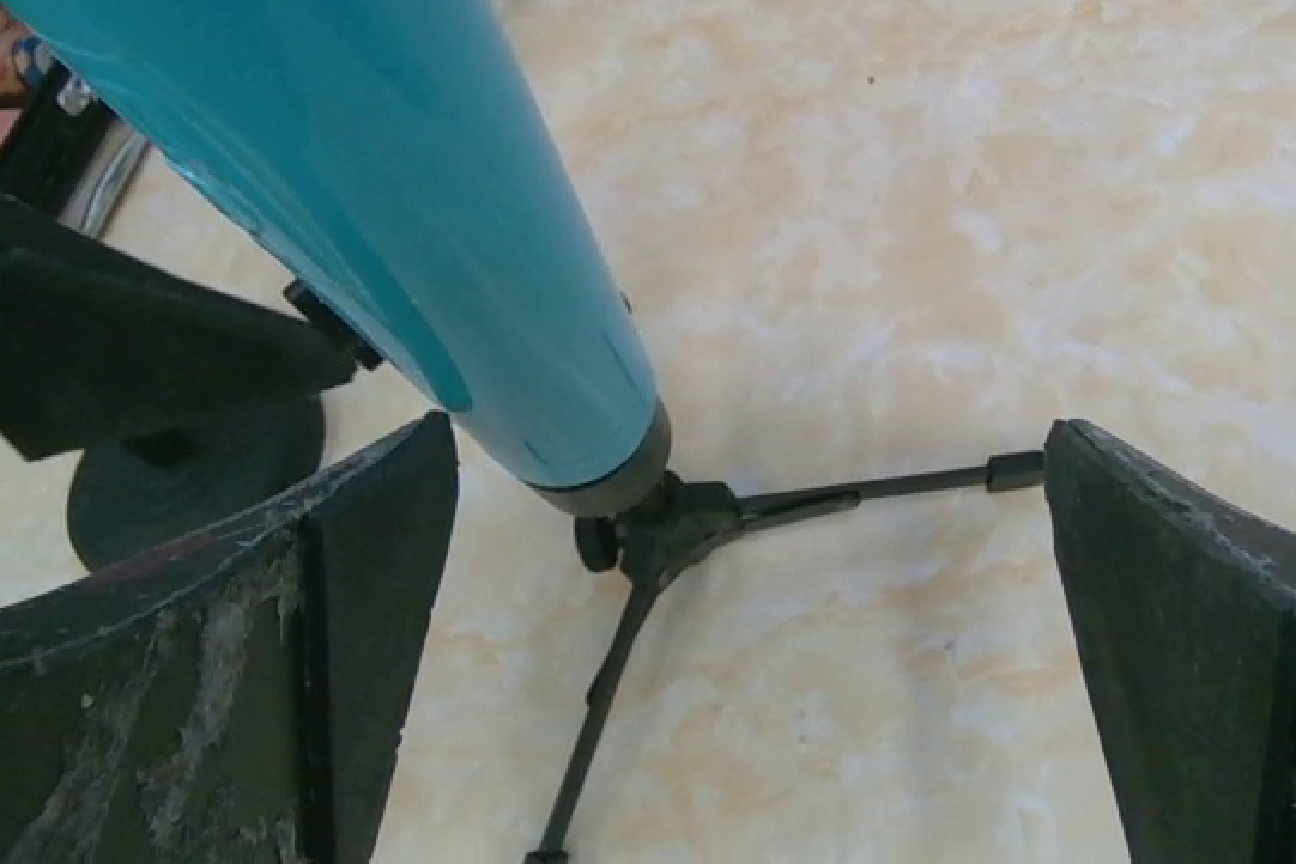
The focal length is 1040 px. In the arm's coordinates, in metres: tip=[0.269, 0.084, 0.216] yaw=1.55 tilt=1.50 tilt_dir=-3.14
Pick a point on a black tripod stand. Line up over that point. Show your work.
Black tripod stand: pixel (645, 542)
Spot straight below the gripper: (931, 755)
Offset right in the picture ≈ -0.078 m
Offset up in the picture ≈ 0.057 m
Picture right, in the arm's axes = (cos(yaw), sin(yaw)) = (cos(1.55), sin(1.55)) = (0.021, 1.000)
Picture up, in the arm's axes = (-sin(yaw), cos(yaw)) = (-1.000, 0.021)
Move = offset right · picture right + offset up · picture up = -0.078 · (0.021, 1.000) + 0.057 · (-1.000, 0.021) = (-0.059, -0.077) m
New position = tip + move = (0.269, 0.084) + (-0.059, -0.077) = (0.210, 0.007) m
Distance to move = √((-0.059)² + (-0.077)²) = 0.097 m
Lined up before moving (within 0.02 m)? 0.097 ≥ 0.02, so no
